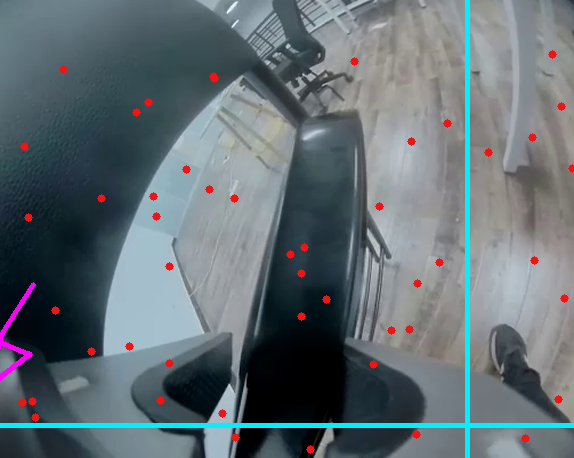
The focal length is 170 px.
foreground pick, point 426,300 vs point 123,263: point 426,300
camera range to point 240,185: 2.05 metres
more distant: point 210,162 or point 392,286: point 210,162
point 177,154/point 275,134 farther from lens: point 177,154
